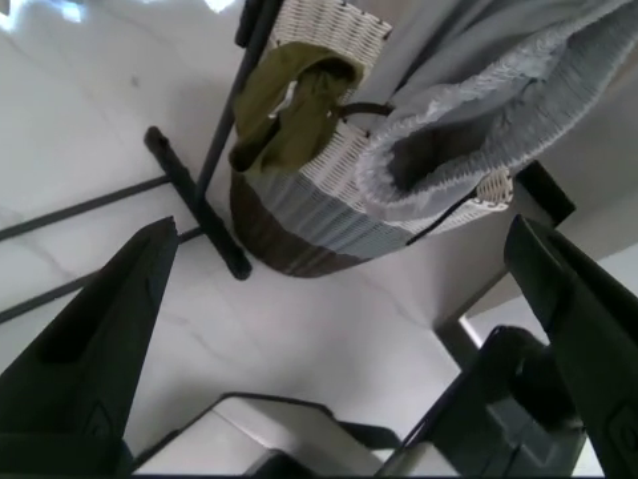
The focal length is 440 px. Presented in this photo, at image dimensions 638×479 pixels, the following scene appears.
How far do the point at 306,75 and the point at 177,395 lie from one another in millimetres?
598

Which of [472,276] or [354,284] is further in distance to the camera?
[472,276]

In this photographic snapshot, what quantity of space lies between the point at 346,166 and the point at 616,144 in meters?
1.11

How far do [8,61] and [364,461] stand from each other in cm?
108.2

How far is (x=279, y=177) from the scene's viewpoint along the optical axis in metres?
0.73

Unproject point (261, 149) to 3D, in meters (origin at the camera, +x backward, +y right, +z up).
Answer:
(-0.624, -0.084, 0.131)

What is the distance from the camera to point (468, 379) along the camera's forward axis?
500 mm

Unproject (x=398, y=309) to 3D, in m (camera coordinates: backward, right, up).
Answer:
(-1.091, 0.198, -0.175)

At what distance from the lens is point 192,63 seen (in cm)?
116.1

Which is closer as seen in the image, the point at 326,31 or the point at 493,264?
the point at 326,31

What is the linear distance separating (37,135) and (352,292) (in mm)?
778

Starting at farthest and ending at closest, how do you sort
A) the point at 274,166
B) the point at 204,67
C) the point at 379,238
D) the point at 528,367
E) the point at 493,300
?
1. the point at 204,67
2. the point at 493,300
3. the point at 379,238
4. the point at 274,166
5. the point at 528,367

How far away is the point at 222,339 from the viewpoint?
0.86m

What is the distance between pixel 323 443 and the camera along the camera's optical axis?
1.972 ft

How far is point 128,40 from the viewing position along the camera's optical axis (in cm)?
109.8

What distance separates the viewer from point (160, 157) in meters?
0.96

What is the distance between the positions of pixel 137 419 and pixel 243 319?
0.27m

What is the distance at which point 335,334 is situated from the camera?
981 mm

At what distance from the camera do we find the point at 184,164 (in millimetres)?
1002

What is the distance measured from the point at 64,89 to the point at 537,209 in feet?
4.92

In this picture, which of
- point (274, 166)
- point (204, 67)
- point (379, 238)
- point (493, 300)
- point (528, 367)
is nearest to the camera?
point (528, 367)

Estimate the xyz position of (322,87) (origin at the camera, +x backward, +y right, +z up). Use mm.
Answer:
(-556, 4, 197)

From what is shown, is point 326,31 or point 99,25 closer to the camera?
point 326,31
